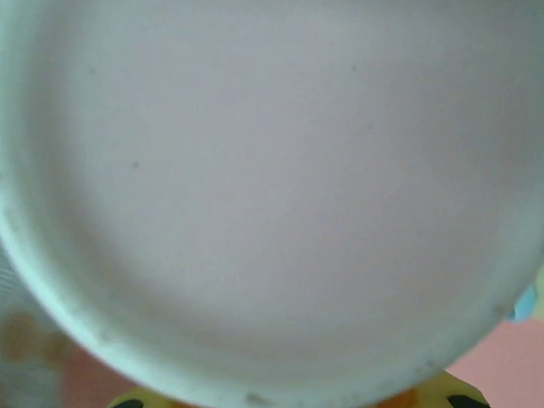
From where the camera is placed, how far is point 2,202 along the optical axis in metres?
0.052

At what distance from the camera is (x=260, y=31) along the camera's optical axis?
5.7 centimetres

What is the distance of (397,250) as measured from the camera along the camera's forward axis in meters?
0.054

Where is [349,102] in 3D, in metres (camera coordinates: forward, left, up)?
(0.056, -0.011, 0.014)

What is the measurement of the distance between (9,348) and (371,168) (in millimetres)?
375

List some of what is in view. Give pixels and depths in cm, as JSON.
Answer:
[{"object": "pink mug", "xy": [274, 159], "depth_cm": 5.5}]

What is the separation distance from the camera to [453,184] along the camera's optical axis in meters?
0.054

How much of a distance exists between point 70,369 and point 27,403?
0.141ft

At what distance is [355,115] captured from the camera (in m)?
0.056

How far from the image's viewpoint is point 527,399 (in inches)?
9.93

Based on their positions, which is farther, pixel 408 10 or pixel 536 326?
pixel 536 326

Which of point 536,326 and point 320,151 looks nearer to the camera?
point 320,151

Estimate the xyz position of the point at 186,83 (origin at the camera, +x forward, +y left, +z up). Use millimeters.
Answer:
(57, 12, 17)

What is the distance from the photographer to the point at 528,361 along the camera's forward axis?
0.845 ft

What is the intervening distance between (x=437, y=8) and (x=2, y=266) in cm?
39.9

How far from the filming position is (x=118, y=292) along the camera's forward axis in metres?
0.053
